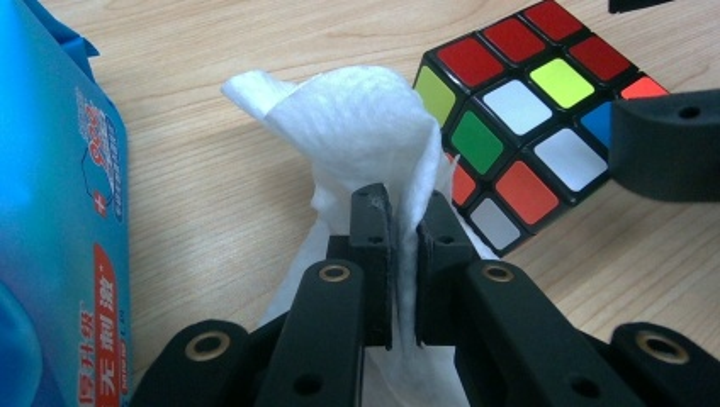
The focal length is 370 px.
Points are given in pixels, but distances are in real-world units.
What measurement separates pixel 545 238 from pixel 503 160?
0.065 meters

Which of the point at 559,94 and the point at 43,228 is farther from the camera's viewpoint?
the point at 559,94

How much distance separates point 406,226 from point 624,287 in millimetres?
111

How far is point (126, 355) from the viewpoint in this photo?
0.319 ft

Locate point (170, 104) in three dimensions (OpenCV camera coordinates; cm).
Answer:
(-7.8, -4.1, 15.0)

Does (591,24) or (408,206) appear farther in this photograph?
(591,24)

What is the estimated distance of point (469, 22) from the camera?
0.196 metres

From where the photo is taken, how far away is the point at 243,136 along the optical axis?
5.81 inches

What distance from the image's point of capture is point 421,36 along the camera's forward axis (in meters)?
0.187

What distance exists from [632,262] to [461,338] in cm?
11.6

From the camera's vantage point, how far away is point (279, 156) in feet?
0.477

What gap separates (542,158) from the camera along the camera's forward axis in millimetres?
88

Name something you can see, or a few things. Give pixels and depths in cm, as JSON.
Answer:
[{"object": "cube", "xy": [527, 128], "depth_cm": 9.2}, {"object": "white wipe", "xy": [360, 128], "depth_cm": 8.2}]

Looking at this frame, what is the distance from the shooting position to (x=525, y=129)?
92mm

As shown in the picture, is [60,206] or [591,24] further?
[591,24]

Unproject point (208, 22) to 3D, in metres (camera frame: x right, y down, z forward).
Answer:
(-0.072, -0.086, 0.173)

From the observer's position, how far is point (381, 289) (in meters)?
0.069
